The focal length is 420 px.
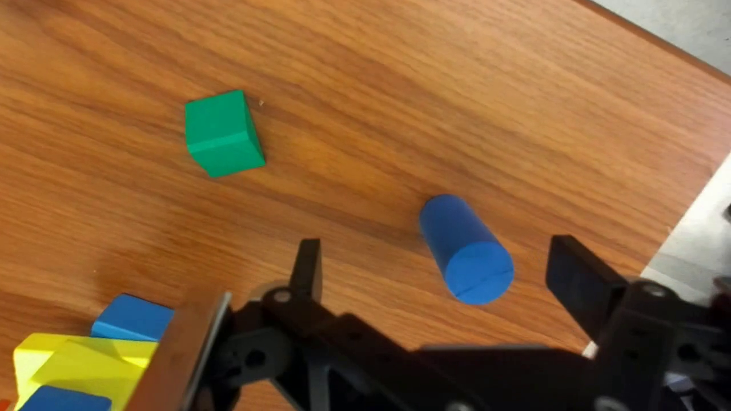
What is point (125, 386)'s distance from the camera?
7.81 inches

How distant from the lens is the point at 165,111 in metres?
0.217

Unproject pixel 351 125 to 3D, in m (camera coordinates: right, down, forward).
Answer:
(-0.008, -0.044, 0.223)

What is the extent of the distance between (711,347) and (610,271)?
1.18 inches

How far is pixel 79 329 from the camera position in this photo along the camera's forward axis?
0.258 metres

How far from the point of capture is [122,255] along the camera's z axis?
24.3 centimetres

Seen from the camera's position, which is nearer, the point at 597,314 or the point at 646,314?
the point at 646,314

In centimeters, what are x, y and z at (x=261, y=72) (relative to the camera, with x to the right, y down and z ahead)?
(-5.3, -6.8, 21.2)

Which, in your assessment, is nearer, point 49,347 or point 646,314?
point 646,314

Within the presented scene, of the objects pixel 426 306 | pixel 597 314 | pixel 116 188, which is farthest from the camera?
pixel 426 306

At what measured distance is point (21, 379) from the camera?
208mm

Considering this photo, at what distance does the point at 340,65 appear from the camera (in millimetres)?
213

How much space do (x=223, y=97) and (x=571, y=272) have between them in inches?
6.92

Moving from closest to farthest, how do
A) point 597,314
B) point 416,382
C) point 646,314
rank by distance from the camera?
point 416,382 → point 646,314 → point 597,314

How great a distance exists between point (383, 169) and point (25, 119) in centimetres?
18.4

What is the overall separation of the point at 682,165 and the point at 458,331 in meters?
0.161

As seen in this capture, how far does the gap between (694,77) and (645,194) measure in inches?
2.58

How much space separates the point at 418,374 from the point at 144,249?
0.215 meters

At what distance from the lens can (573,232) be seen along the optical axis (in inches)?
9.79

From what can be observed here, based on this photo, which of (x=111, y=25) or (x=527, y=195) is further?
(x=527, y=195)

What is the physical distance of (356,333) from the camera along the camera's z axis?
9.2 cm

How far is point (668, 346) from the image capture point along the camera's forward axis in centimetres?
8.9

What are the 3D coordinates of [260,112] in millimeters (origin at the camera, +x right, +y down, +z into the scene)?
(-55, -49, 219)
